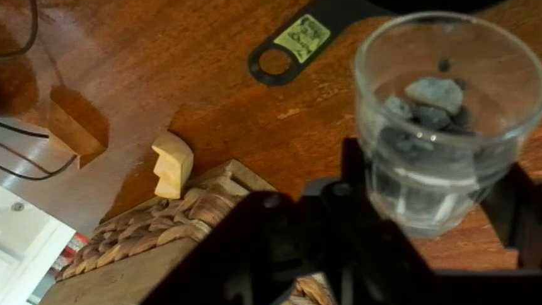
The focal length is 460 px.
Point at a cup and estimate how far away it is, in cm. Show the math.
Location: (452, 84)
Edge pixels: (358, 52), (506, 171)
Size in pixels = √((506 - 358)² + (171 - 52)²) = 190 px
True size ≈ 5.6 cm
Depth = focal length × true size / size in pixels = 460 × 5.6 / 190 = 13.6 cm
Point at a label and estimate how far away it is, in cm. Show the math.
Location: (304, 36)
Edge pixels: (291, 25), (316, 50)
Size in pixels = √((316 - 291)² + (50 - 25)²) = 35 px
True size ≈ 1.5 cm
Depth = focal length × true size / size in pixels = 460 × 1.5 / 35 = 19.7 cm
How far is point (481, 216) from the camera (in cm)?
33.4
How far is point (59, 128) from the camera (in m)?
0.372
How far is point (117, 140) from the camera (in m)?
0.389
